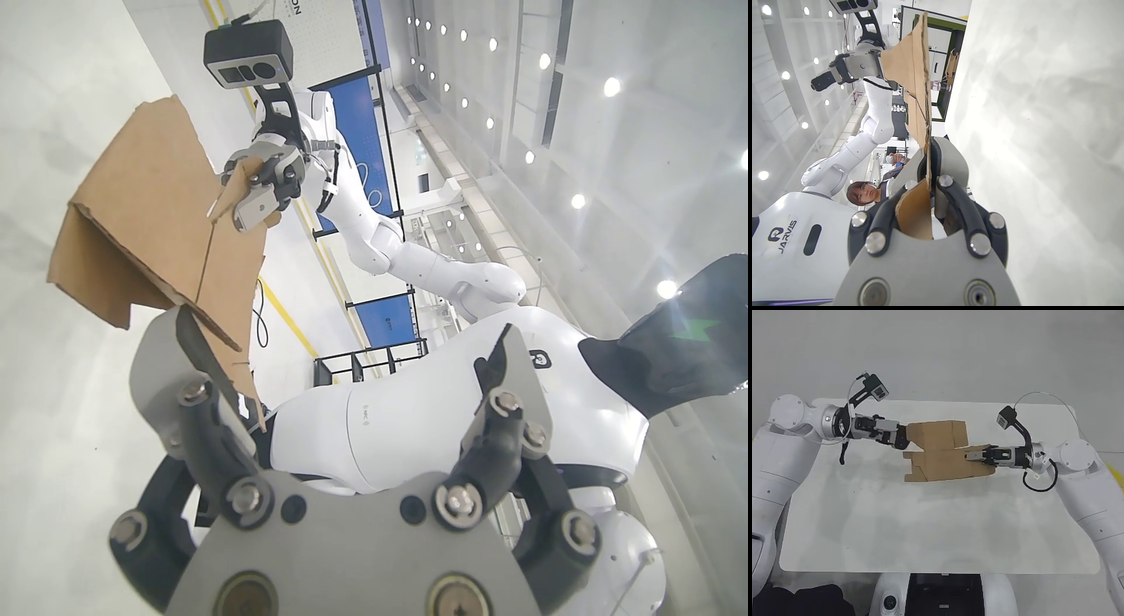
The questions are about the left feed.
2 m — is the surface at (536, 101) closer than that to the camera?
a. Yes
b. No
b. No
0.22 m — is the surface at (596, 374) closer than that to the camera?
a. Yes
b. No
b. No
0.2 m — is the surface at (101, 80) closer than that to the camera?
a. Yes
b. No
b. No
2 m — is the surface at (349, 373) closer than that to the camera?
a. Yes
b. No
b. No
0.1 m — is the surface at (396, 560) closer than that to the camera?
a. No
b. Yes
b. Yes
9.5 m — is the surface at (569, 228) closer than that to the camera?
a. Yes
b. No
a. Yes
